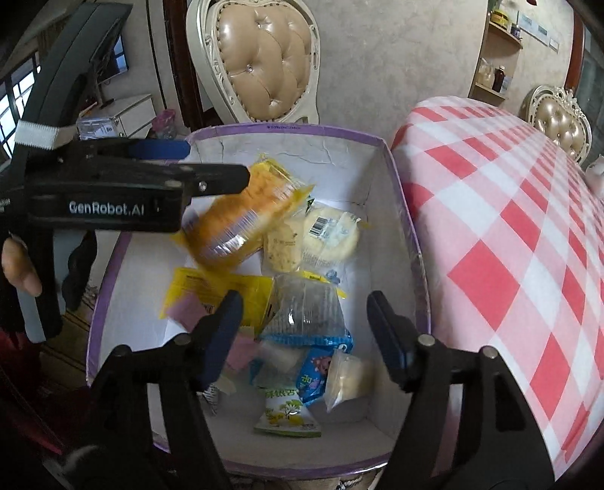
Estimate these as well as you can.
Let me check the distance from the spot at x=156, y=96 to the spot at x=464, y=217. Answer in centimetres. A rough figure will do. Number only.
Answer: 237
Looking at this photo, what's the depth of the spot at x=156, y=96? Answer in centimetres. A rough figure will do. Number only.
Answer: 152
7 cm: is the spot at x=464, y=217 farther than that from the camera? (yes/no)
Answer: Yes
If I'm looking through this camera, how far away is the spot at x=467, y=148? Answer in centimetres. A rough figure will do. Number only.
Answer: 24
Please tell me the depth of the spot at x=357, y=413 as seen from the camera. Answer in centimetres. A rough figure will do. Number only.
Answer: 17
